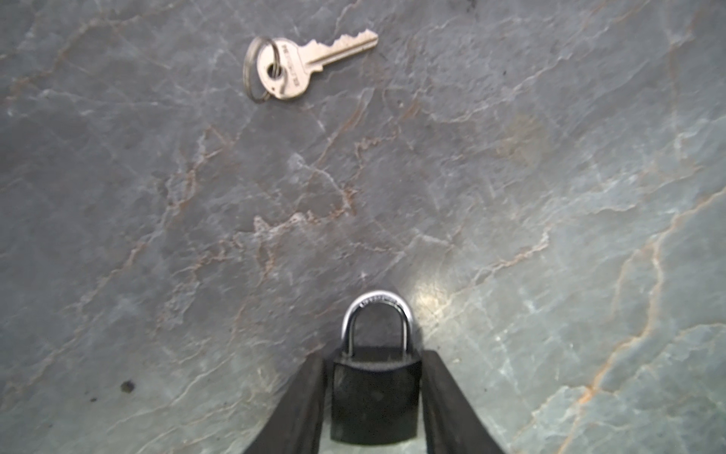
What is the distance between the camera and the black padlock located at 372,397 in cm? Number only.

8.1

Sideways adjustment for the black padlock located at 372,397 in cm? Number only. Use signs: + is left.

-0.2

